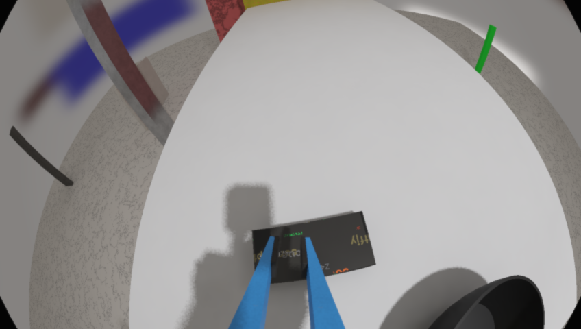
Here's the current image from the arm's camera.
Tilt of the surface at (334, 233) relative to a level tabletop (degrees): 0°
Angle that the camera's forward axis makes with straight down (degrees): 35°
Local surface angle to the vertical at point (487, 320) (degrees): 90°
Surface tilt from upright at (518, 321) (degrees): 17°
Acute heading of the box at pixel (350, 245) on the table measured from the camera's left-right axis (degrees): 7°
